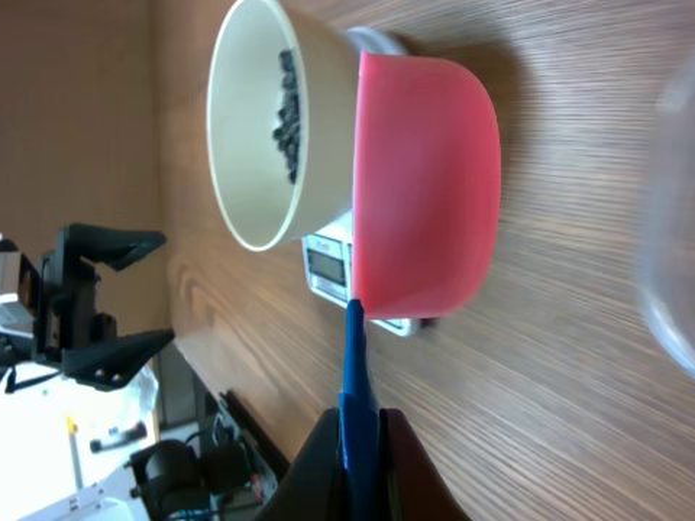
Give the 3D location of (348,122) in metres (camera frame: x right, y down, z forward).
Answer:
(0.001, -0.083, 0.280)

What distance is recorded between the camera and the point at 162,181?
3.293ft

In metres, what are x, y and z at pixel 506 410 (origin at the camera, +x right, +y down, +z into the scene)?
(0.100, 0.094, 0.292)

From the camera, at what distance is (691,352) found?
13.4 centimetres

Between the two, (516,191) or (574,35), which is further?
(516,191)

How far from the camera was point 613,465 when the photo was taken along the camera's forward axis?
9.26 inches

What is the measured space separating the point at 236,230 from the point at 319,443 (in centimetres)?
30.3

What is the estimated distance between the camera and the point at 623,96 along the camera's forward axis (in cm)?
21.0

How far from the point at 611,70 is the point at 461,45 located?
0.333 ft

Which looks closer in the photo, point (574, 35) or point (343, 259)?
point (574, 35)

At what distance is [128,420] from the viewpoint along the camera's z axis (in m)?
2.386

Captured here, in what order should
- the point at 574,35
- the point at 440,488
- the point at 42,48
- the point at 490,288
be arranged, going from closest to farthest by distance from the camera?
the point at 440,488
the point at 574,35
the point at 490,288
the point at 42,48

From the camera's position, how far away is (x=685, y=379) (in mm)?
202

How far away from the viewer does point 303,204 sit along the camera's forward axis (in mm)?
280

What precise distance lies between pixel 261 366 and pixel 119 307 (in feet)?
1.811

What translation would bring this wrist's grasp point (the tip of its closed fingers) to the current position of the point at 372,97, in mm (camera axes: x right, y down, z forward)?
(3, -75, 22)

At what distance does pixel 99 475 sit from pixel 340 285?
2.539 meters

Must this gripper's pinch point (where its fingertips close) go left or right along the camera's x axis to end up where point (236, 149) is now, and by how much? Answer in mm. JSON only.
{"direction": "left", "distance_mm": 96}

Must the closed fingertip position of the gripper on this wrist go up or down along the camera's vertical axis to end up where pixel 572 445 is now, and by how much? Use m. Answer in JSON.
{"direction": "down", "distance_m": 0.068}

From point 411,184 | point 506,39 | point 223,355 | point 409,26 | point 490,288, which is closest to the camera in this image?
point 411,184

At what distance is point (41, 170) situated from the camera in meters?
0.908

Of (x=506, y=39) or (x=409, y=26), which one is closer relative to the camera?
(x=506, y=39)

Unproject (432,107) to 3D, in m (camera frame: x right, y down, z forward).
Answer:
(0.022, -0.039, 0.119)

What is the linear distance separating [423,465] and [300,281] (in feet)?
1.466

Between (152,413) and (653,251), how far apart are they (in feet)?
8.090

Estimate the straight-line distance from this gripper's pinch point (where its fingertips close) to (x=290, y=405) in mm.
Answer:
512

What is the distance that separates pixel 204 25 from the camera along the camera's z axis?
2.214 ft
